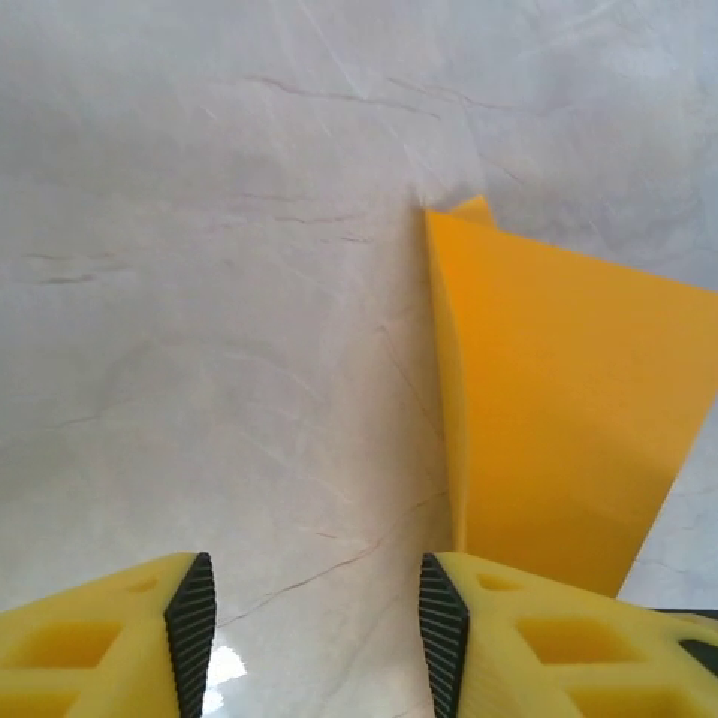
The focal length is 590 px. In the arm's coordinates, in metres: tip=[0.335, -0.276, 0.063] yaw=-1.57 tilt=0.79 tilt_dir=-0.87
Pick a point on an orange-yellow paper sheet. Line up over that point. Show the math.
Orange-yellow paper sheet: pixel (584, 365)
Spot straight below the gripper: (192, 526)
Offset right in the image ≈ 0.079 m
Offset up in the image ≈ 0.035 m
Image right, in the arm's axes = (cos(yaw), sin(yaw)) = (cos(-1.57), sin(-1.57)) = (0.001, -1.000)
Image up, in the arm's axes = (-sin(yaw), cos(yaw)) = (1.000, 0.001)
Move = offset right · image right + offset up · image up = 0.079 · (0.001, -1.000) + 0.035 · (1.000, 0.001) = (0.035, -0.079) m
Target = tip + move = (0.335, -0.276) + (0.035, -0.079) = (0.370, -0.355) m
Length of the move = √(0.035² + (-0.079)²) = 0.086 m
Lined up before the move (within 0.02 m)? 0.086 ≥ 0.02, so no
